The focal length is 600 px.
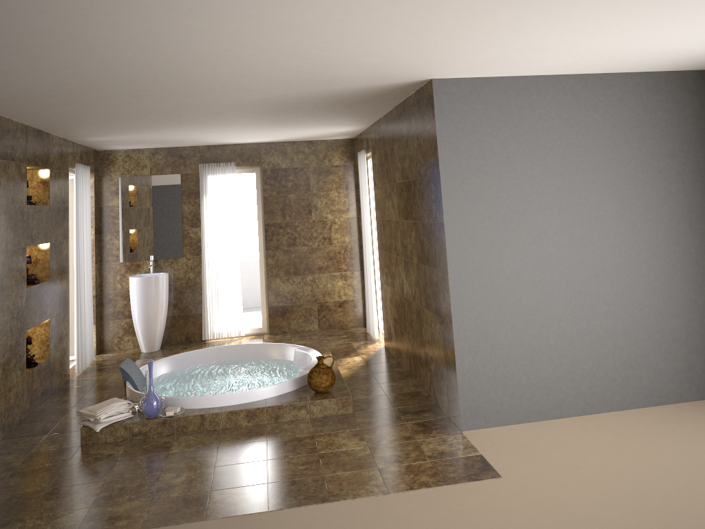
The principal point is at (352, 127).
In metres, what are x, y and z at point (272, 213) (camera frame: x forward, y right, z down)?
(7.89, -1.05, 1.13)

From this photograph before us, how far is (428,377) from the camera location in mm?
4912

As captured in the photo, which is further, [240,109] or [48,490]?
[240,109]

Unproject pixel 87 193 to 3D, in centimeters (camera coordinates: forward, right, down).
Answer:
(698, -311, 78)

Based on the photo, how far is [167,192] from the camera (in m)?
7.72

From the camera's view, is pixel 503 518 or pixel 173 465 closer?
pixel 503 518

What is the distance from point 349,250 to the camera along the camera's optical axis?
26.2ft

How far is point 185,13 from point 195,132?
4086 millimetres

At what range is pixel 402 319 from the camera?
5765 mm

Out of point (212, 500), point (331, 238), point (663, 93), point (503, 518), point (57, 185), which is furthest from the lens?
point (331, 238)

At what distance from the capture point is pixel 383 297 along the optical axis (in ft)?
21.7

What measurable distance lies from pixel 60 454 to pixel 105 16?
3.33 meters

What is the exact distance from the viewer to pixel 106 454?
413 cm

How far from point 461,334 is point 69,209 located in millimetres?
5252

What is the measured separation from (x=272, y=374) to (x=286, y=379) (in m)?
0.26

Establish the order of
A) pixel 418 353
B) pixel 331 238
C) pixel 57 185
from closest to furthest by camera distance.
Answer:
pixel 418 353 → pixel 57 185 → pixel 331 238

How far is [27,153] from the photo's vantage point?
209 inches

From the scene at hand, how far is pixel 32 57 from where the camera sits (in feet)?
10.4

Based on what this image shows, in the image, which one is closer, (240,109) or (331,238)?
(240,109)

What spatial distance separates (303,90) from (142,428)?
277cm

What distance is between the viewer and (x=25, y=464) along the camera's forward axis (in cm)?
405

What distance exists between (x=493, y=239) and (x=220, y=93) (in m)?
2.30

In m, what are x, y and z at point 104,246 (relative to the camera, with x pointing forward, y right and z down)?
(7.52, -3.13, 1.51)
